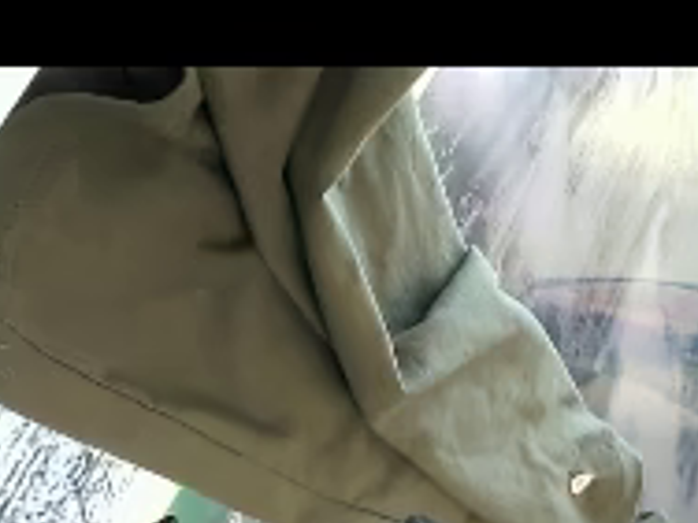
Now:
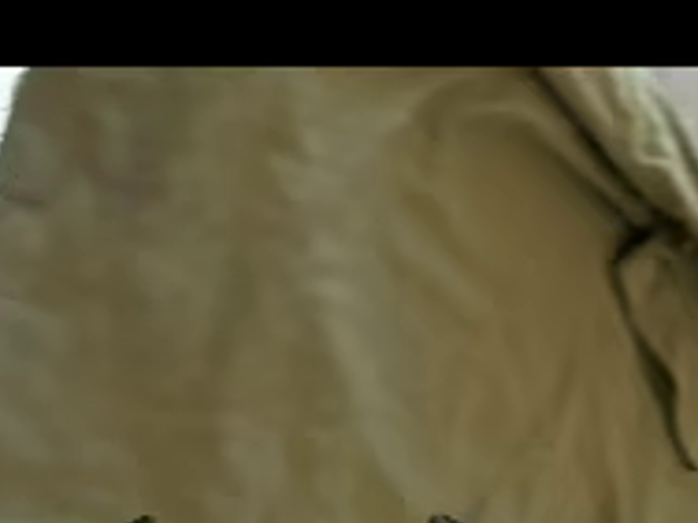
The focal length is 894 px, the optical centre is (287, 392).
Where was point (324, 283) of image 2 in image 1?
[211, 427]
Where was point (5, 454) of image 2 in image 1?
out of view
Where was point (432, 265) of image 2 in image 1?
[326, 422]
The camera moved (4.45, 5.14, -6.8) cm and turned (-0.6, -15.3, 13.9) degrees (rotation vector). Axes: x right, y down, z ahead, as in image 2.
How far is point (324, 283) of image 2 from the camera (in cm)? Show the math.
In image 1: (211, 427)
Lens distortion: small
Corrected for the turn = (211, 427) rotated by (0.6, 15.3, -13.9) degrees = (459, 406)
Shift in x = 459 - 324 = 135 px
Pixels from centre = 459 - 287 = 172 px
Depth = (focal length * move right - pixels from centre * move ahead) / shift = (894 * 4.45 - 172 * (-6.8)) / 135 = (3978.3 - (-1169.6)) / 135 = 5147.9 / 135 = 38.1 cm
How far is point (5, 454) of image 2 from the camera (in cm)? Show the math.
In image 1: out of view, so can't triangulate
Depth: about 30.3 cm
